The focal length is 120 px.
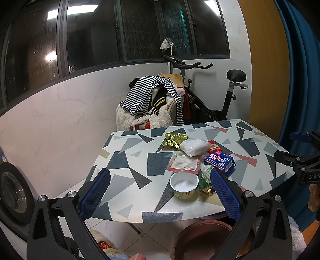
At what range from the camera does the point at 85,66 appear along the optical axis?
99.6 cm

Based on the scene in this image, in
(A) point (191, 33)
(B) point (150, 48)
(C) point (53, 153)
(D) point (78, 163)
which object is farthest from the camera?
(B) point (150, 48)

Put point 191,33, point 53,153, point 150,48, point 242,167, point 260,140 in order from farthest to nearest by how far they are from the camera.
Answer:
point 150,48, point 191,33, point 53,153, point 260,140, point 242,167

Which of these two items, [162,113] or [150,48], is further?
[150,48]

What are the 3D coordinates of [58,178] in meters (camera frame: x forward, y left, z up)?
(0.876, 1.028, -0.466)

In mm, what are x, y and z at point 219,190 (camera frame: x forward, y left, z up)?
(88, -52, -50)

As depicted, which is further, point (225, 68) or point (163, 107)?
point (225, 68)

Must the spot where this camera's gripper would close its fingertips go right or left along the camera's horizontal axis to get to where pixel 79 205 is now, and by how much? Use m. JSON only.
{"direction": "left", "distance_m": 0.053}

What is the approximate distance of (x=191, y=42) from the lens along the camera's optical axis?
4.655ft

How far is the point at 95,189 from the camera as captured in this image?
8.0 centimetres

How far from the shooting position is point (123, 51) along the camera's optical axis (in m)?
1.226

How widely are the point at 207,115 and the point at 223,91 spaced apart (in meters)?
0.434

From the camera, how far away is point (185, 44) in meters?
1.535

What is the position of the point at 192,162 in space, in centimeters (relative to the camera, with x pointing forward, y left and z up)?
(44.0, -12.7, -10.9)

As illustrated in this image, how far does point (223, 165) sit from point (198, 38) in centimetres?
169.2

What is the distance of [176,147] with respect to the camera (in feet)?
1.883

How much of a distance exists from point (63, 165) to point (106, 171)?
49.06 inches

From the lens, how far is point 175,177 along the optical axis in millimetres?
376

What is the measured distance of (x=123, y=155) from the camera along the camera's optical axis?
0.585 metres

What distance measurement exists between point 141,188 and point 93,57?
138.0cm

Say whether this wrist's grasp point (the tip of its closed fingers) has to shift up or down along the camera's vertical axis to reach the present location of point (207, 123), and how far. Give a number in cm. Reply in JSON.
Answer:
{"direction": "up", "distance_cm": 9.9}

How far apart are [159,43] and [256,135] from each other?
1.953 metres

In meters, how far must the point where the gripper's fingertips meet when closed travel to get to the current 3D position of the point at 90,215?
0.087

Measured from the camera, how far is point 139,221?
29.2cm

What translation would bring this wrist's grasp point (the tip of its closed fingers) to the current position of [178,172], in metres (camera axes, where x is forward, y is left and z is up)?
(0.246, -0.063, -0.091)

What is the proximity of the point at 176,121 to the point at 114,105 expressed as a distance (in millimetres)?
690

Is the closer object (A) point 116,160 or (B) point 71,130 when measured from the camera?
(A) point 116,160
